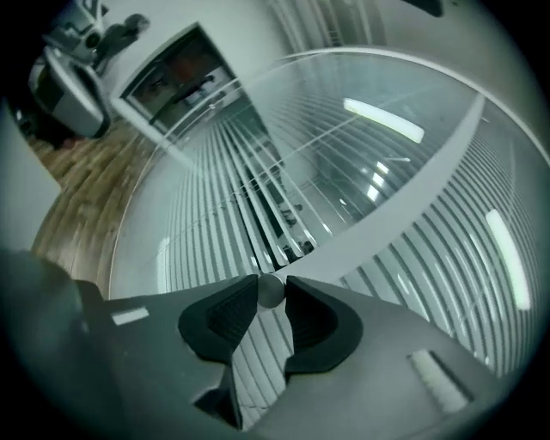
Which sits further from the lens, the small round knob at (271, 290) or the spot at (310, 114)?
The spot at (310, 114)
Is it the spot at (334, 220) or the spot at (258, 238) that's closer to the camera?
The spot at (334, 220)
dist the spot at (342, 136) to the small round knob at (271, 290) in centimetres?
26.7 centimetres
